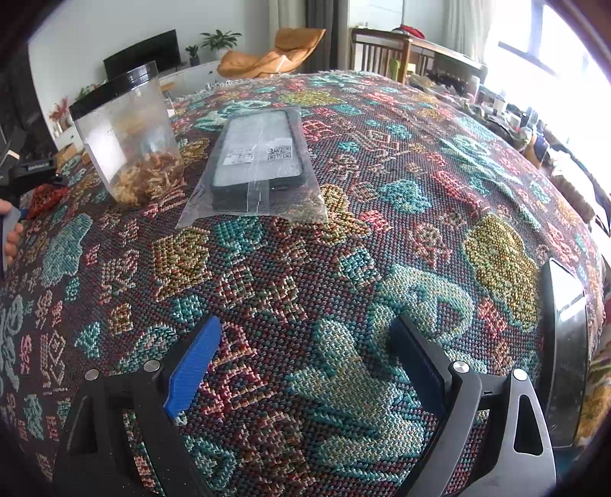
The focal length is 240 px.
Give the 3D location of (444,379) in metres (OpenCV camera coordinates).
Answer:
(0.048, 0.043, 0.061)

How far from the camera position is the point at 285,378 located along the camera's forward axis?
0.330ft

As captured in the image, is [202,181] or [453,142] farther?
[453,142]

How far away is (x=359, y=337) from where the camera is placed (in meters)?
0.110

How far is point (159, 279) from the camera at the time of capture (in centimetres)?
13.4

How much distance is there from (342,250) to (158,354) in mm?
126

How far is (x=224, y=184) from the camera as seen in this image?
170mm

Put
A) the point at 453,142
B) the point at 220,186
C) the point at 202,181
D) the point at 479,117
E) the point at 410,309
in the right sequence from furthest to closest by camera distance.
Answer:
the point at 479,117, the point at 453,142, the point at 202,181, the point at 220,186, the point at 410,309

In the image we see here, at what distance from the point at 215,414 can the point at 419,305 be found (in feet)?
0.402

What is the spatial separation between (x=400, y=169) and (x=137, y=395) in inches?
9.66

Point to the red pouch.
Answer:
[46,195]

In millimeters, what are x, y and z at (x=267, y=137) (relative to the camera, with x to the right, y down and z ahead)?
(-34, -115, 212)

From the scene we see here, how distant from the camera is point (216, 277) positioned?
135mm

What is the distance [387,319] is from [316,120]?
0.830 feet

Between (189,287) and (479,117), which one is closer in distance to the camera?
(189,287)

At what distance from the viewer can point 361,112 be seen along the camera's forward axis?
0.946 ft

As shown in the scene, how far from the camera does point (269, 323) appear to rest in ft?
0.387

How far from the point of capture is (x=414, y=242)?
148 millimetres
